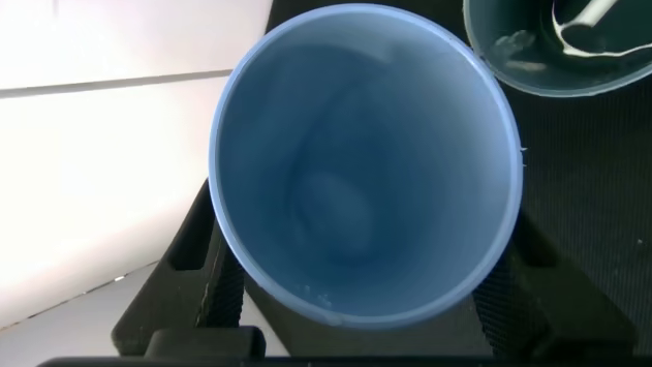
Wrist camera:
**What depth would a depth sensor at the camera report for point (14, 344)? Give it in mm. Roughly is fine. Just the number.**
485

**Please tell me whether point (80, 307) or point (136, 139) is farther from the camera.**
point (80, 307)

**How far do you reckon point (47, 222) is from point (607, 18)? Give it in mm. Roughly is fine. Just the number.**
543

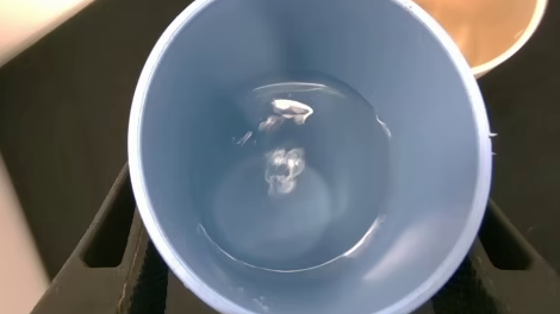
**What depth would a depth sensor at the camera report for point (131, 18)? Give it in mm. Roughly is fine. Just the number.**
349

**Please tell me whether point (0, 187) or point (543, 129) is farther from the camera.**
point (0, 187)

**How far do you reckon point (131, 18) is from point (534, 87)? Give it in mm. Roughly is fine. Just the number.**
330

